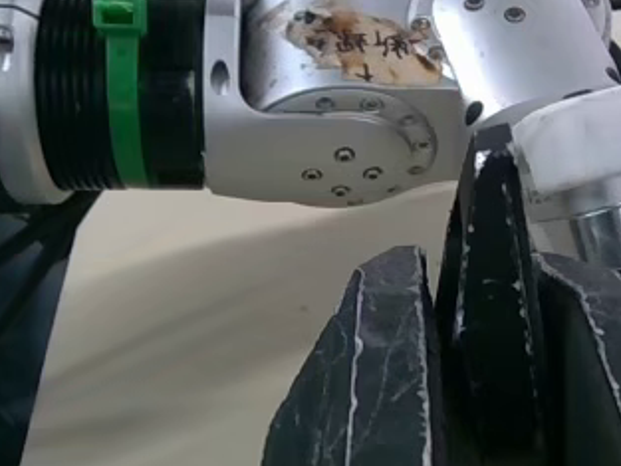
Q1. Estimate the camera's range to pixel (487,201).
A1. 77 mm

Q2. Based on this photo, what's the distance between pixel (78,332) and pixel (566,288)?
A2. 233 mm

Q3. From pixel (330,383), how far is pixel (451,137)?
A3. 153 mm

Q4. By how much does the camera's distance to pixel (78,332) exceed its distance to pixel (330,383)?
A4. 217 mm

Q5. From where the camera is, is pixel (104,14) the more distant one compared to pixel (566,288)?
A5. yep

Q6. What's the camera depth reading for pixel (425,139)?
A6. 211 mm

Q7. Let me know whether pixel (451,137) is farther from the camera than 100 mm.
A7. yep

